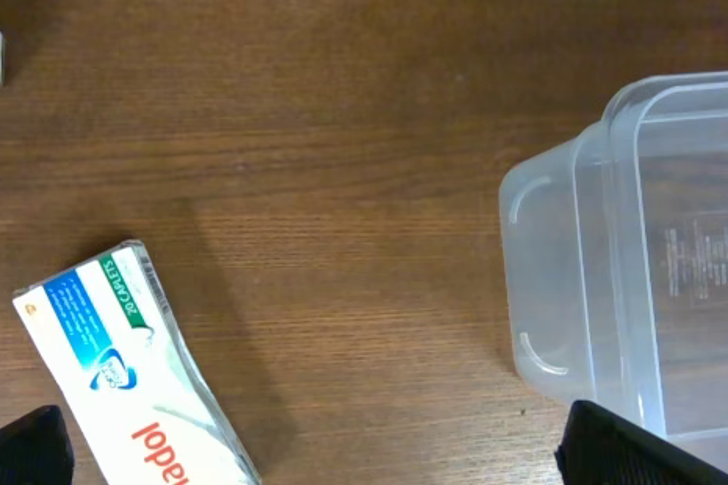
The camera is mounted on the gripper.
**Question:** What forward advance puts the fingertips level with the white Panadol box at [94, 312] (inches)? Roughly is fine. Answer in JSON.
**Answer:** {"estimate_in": 4}

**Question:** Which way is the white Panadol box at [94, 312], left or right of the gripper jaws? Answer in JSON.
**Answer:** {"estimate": "left"}

